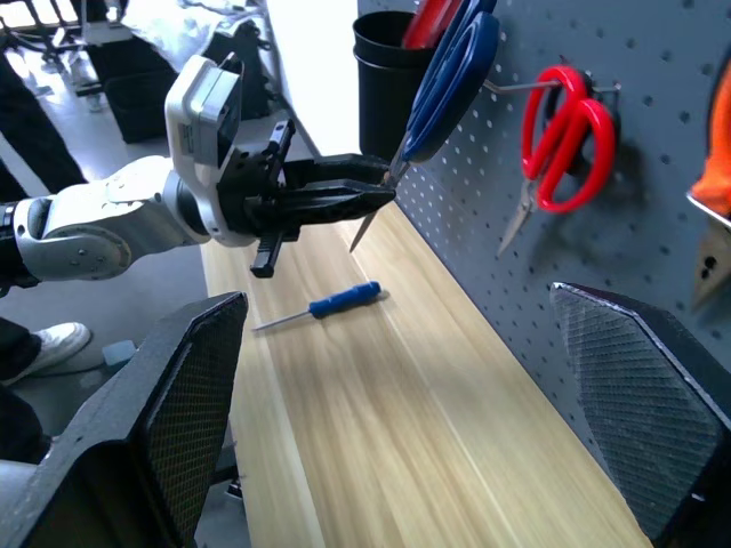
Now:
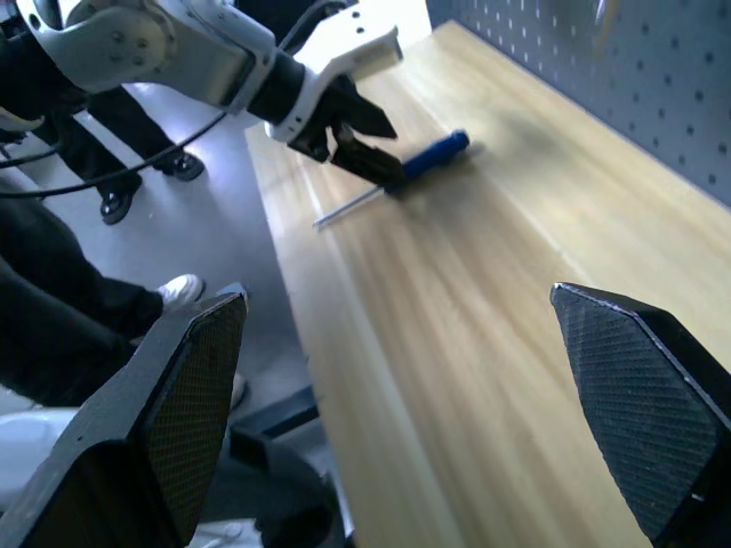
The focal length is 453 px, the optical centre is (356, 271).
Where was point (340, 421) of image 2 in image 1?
[258, 496]
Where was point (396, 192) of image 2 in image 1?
[321, 318]
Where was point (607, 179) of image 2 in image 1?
[465, 340]
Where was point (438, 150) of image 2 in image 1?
[357, 291]
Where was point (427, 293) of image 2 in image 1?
[335, 403]
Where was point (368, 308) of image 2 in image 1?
[289, 408]
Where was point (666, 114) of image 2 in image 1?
[503, 308]
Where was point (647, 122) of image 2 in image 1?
[493, 308]
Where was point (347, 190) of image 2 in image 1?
[283, 307]
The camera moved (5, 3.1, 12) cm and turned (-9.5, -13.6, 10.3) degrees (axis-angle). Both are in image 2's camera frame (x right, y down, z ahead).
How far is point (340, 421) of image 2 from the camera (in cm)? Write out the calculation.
In image 1: (258, 496)
Lens distortion: small
Without the rotation = (258, 496) rotated by (9.5, 13.6, -10.3) degrees = (401, 410)
Shift in x = 401 − 340 = 61 px
Pixels from centre = 401 − 356 = 45 px
Depth = (focal length × move right − pixels from centre × move ahead) / shift = (453 × 5 − 45 × 12) / 61 = (2265 − 540) / 61 = 1725 / 61 = 28.3 cm
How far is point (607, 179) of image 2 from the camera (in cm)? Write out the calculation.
In image 1: (465, 340)
Lens distortion: small
Without the rotation = (465, 340) rotated by (9.5, 13.6, -10.3) degrees = (591, 235)
Shift in y = 235 − 179 = 56 px
Pixels from centre = 235 − 271 = -36 px
Depth = (focal length × move down − pixels from centre × move ahead) / shift = (453 × 3.1 − (-36) × 12) / 56 = (1404.3 − (-432)) / 56 = 1836.3 / 56 = 32.8 cm
